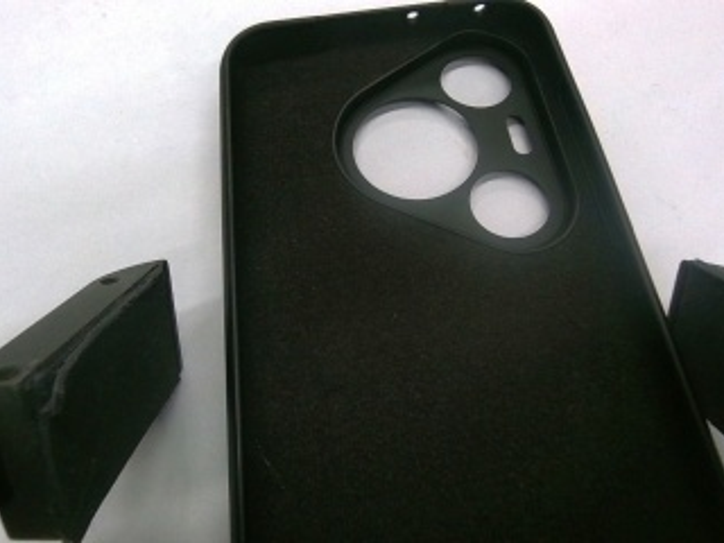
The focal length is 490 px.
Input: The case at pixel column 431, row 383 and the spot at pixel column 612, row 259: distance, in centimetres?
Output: 4.7
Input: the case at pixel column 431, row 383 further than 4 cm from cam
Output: yes
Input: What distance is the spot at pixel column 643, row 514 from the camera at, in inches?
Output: 2.9
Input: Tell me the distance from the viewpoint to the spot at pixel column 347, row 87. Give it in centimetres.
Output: 12.5
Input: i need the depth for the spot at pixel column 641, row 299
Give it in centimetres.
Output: 9.9
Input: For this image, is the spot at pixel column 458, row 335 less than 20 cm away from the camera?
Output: yes
